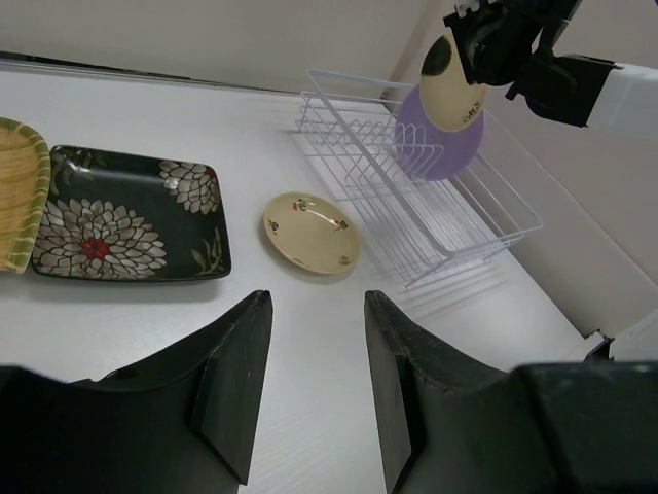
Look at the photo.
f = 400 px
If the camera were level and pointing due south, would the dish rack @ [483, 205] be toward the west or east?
West
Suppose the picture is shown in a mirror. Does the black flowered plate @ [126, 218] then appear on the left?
No
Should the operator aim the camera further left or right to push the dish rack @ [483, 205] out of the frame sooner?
Left
